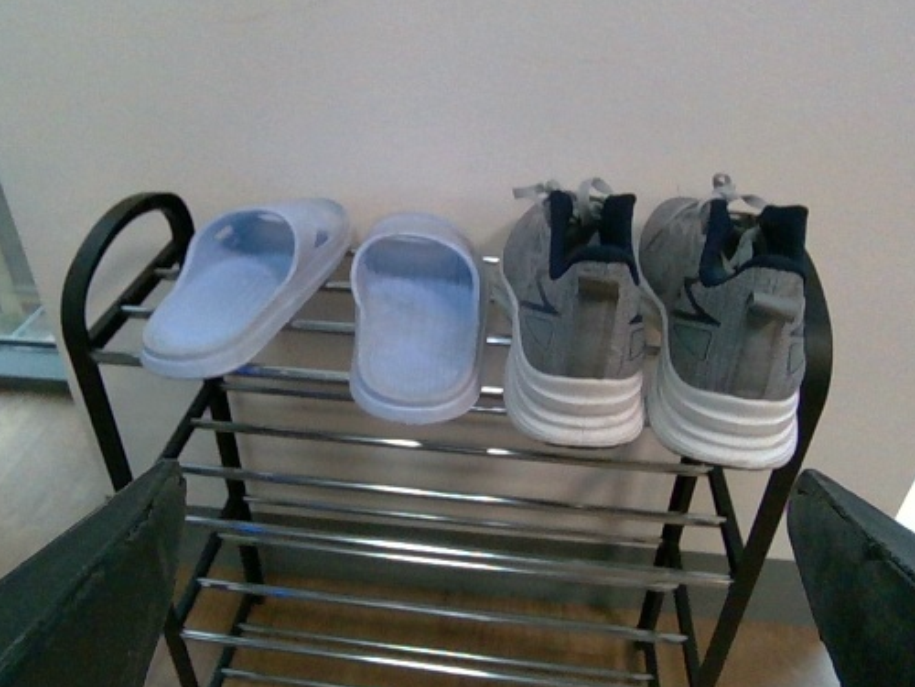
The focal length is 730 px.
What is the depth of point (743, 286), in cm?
37.1
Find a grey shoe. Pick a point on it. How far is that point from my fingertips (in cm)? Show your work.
Where the fingertips would meet: pixel (486, 487), depth ≈ 10.0 cm
Grey shoe: pixel (723, 261), depth ≈ 39.8 cm
Forward = object depth - fingertip depth = 39.8 - 10.0 = 29.8 cm
Right of the fingertips ≈ 15.4 cm
Down from the fingertips ≈ -5.7 cm
Total distance = √(forward² + right² + down²) = √(29.8² + 15.4² + (-5.7)²) = 34.0 cm
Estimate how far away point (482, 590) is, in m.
0.876
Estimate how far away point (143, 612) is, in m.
0.087
